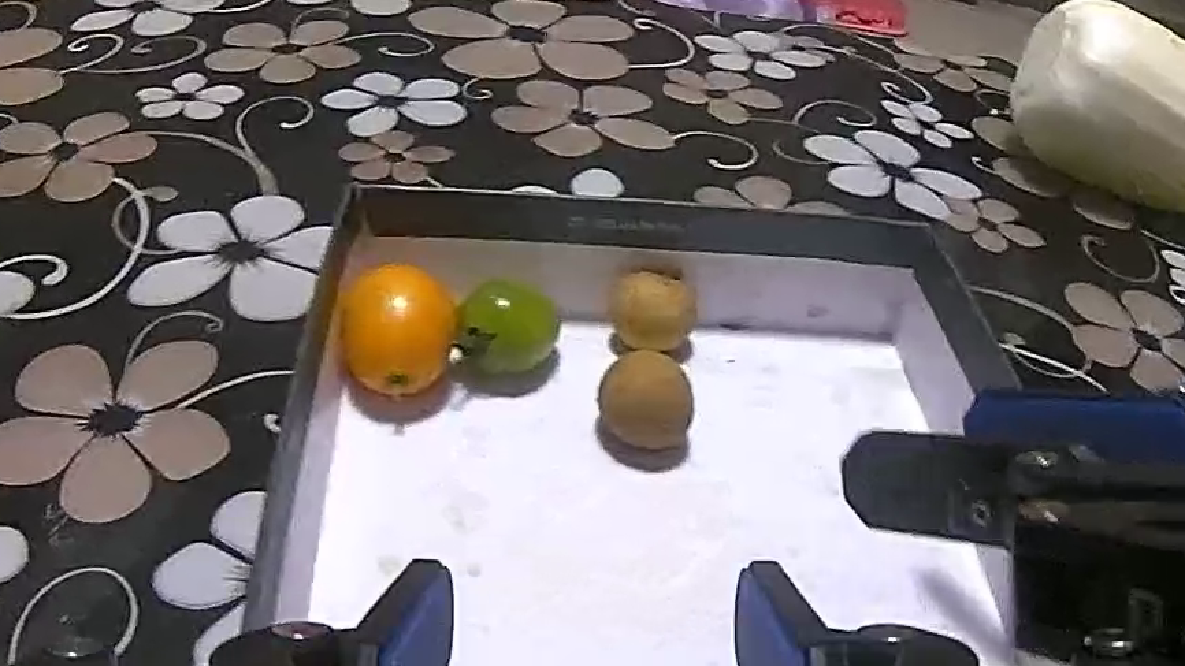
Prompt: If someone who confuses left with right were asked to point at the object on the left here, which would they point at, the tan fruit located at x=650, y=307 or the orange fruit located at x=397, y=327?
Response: the tan fruit

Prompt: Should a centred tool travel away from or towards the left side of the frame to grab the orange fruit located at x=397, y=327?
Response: towards

